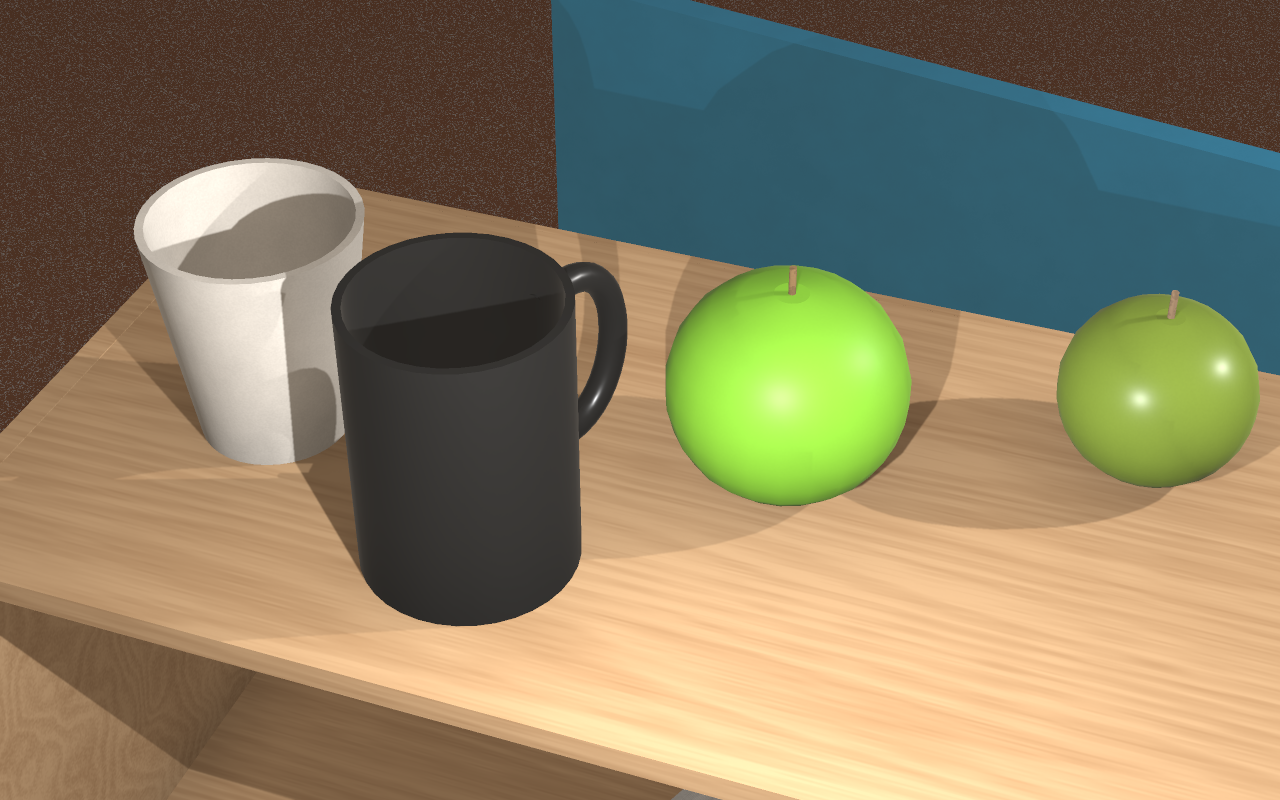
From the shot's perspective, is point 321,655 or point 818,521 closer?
point 321,655

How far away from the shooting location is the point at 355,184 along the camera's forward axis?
10.709ft

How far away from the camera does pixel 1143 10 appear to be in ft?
12.135

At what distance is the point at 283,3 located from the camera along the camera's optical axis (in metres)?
3.728

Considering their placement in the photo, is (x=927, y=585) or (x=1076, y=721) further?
(x=927, y=585)

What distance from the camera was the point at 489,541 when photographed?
2.173 feet

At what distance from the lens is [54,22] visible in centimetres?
367.6

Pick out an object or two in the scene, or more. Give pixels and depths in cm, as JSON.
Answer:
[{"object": "cup", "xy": [259, 325], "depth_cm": 69.9}]

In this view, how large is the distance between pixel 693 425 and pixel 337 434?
0.453 feet

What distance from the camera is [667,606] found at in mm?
690

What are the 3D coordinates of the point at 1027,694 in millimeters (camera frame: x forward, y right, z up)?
(659, 120, -91)

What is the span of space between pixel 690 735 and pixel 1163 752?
5.61 inches

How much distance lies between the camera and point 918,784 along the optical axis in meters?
0.630

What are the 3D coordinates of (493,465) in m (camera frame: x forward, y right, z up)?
(0.645, -0.044, -0.020)

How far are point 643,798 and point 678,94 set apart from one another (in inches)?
26.94

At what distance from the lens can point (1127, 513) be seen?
726 mm

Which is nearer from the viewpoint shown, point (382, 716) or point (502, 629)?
point (502, 629)
